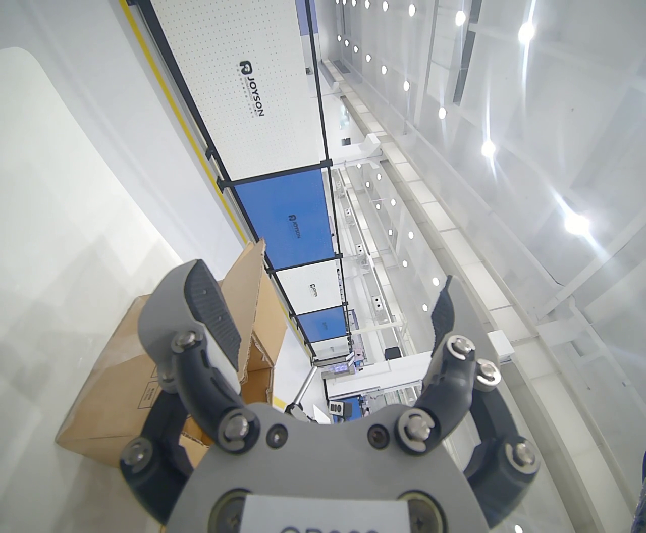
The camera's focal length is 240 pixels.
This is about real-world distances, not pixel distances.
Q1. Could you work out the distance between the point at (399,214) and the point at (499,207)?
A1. 3.94 meters

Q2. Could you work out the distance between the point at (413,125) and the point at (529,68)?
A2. 4.65 meters

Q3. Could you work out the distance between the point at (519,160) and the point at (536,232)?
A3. 2.11 meters

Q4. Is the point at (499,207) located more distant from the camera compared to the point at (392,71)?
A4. no

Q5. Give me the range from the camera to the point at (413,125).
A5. 9.76 meters

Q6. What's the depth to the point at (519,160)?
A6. 6.51 meters

